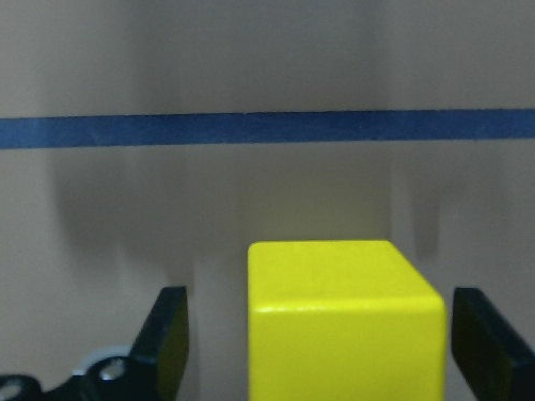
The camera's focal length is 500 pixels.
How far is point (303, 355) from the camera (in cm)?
12.6
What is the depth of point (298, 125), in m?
0.172
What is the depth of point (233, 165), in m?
0.172
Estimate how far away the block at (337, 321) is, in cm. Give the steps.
True size: about 5.0 cm
Endpoints: (249, 321), (445, 321)
Size in pixels = 445 - 249 = 196 px
Depth = focal length * true size / size in pixels = 500 * 5.0 / 196 = 12.8 cm
